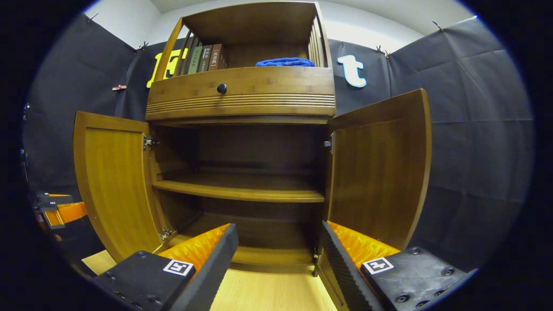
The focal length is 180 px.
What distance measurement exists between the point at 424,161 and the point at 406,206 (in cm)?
6.2

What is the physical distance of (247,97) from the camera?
0.400 m

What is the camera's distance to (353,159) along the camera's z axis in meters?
0.300

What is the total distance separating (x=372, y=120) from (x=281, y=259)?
0.550 m

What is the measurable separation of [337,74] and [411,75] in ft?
1.823

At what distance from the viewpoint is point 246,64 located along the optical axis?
77.9 cm

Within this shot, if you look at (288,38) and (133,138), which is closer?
(133,138)

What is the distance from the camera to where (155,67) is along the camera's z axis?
77.8 centimetres

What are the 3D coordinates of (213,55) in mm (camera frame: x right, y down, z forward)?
(-284, -498, 617)

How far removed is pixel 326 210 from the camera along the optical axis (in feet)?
1.378

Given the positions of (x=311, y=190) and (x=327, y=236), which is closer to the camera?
(x=327, y=236)

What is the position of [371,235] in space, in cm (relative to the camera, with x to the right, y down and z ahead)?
(14.4, 14.0, 21.1)

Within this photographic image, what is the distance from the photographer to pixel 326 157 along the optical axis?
1.445 ft

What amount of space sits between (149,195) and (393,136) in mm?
619

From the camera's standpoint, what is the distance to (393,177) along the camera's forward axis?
182 mm

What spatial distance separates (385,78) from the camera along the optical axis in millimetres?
1016

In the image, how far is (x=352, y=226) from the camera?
0.279 meters

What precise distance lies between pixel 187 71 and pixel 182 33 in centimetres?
67.7

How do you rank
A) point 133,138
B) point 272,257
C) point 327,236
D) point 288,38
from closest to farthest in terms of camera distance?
point 327,236
point 133,138
point 272,257
point 288,38

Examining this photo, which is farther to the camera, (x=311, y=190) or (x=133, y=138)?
(x=311, y=190)

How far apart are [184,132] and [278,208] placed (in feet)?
1.934

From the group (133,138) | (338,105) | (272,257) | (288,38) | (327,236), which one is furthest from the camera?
(338,105)

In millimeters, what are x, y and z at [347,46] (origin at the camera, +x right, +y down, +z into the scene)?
(542, -930, 995)
